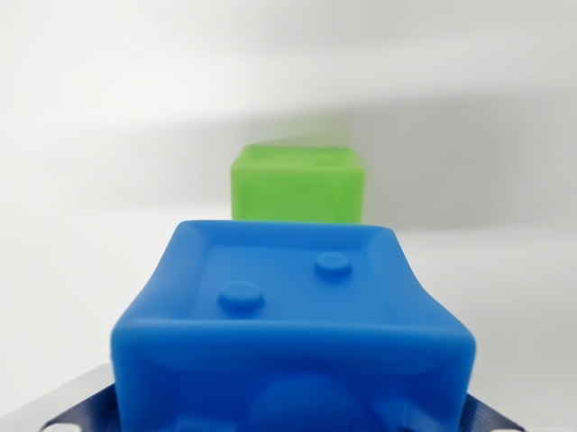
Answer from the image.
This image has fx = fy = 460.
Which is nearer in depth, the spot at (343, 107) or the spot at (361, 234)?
the spot at (361, 234)
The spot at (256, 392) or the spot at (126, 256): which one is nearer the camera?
the spot at (256, 392)
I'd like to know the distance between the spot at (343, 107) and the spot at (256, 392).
about 17.4 centimetres
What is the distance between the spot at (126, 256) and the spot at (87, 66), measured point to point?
about 9.9 centimetres
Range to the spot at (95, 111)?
about 22.7 centimetres
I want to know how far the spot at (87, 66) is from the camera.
about 22.1 centimetres
